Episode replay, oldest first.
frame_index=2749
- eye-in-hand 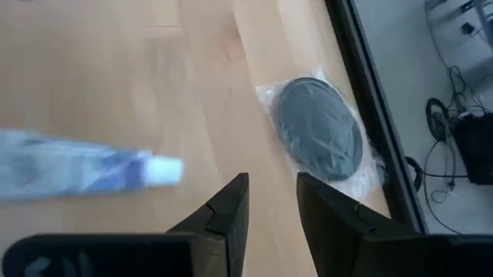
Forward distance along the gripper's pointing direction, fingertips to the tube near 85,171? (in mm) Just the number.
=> 24
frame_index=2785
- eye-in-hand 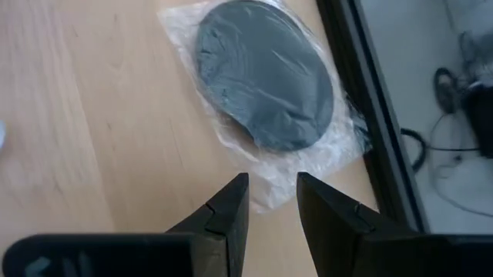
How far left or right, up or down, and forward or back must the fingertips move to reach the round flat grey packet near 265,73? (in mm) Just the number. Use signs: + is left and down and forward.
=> 0, -41, 52
